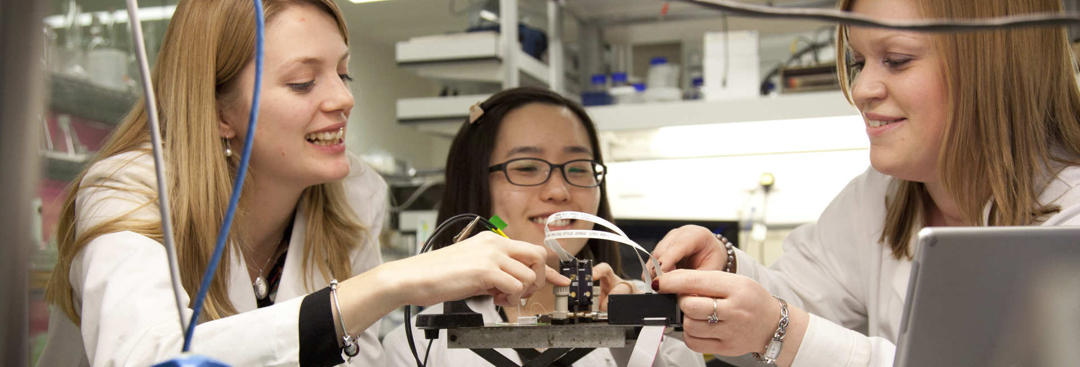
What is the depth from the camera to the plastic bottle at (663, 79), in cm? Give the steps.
Edge pixels: (662, 56), (662, 102)
Real size across the view ≈ 18.6 cm
Apparent size = 102 - 56 = 46 px
Focal length ≈ 750 px
Depth = focal length * real size / apparent size = 750 * 18.6 / 46 = 303.3 cm
